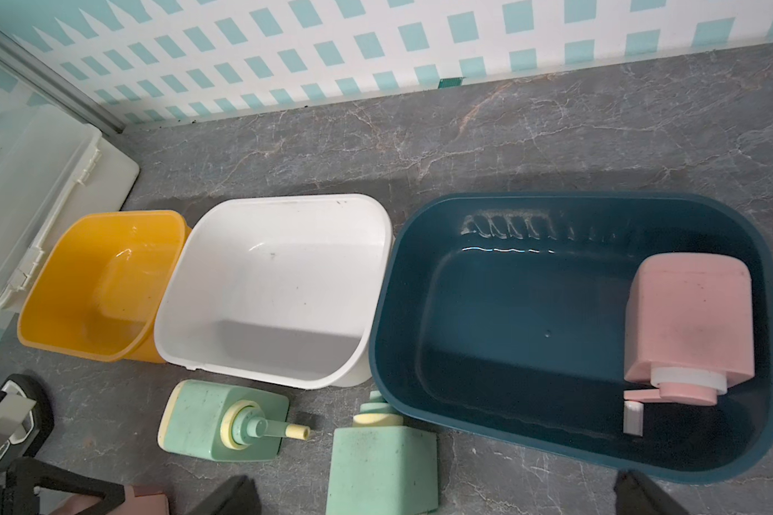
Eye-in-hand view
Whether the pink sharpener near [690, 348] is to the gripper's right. yes
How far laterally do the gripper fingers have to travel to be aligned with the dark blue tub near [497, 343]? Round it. right: 5 cm
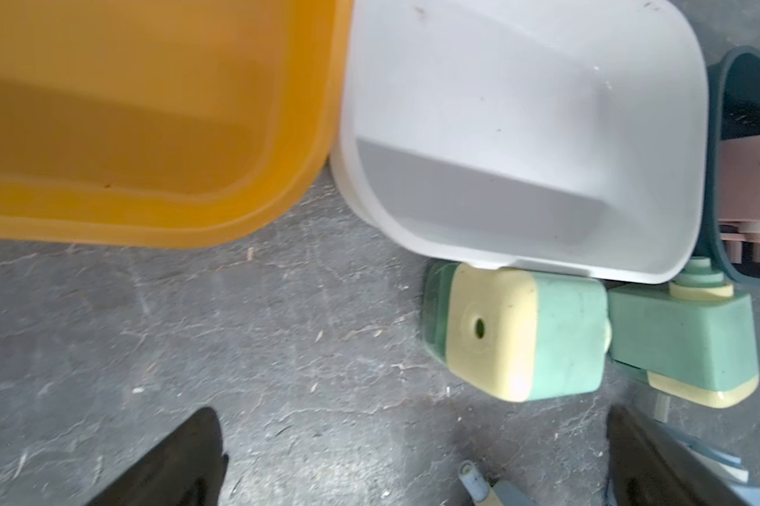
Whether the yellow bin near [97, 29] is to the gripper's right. no
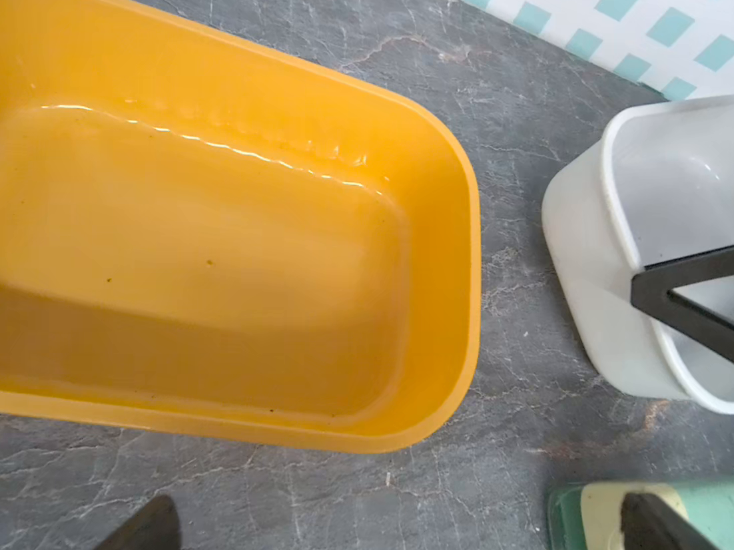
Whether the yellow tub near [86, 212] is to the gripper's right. no
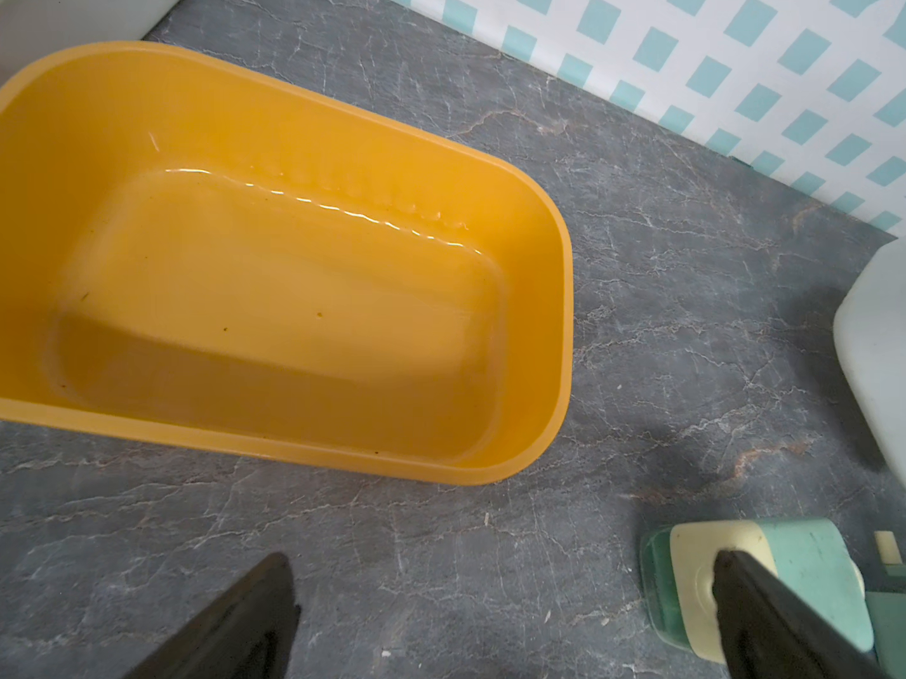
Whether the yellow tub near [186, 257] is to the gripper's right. no
